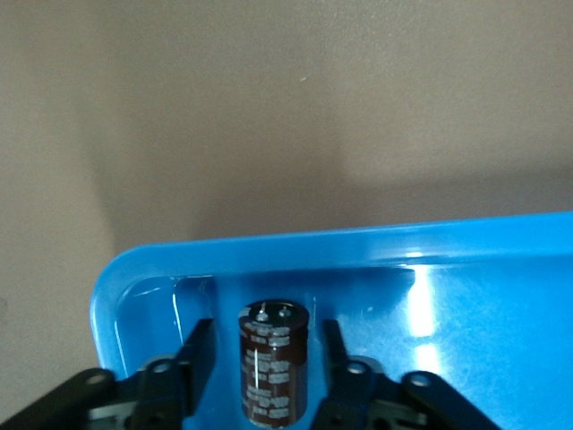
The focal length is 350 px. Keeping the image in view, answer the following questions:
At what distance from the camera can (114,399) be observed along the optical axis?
10.6 cm

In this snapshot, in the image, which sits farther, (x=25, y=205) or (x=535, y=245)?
(x=25, y=205)

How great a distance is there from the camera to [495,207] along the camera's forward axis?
5.53 inches

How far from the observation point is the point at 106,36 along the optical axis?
15.3 centimetres

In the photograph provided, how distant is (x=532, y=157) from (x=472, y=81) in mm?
38

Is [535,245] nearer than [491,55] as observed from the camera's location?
Yes

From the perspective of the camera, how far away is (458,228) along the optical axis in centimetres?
11.1

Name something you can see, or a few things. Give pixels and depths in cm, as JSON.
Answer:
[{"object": "tray", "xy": [501, 296], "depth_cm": 14.4}]

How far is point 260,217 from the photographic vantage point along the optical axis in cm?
15.8

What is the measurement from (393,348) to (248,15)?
0.514 ft

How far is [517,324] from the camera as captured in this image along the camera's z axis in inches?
5.73

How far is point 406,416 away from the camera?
0.102m

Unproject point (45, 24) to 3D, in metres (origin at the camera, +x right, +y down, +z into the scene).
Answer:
(-0.111, -0.088, 0.157)

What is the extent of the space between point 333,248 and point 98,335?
0.108 meters

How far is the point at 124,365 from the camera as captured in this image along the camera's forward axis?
0.492 feet

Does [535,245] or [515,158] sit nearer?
[535,245]

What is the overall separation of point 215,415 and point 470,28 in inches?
8.15

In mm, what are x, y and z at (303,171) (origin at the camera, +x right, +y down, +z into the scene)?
(6, -20, 151)
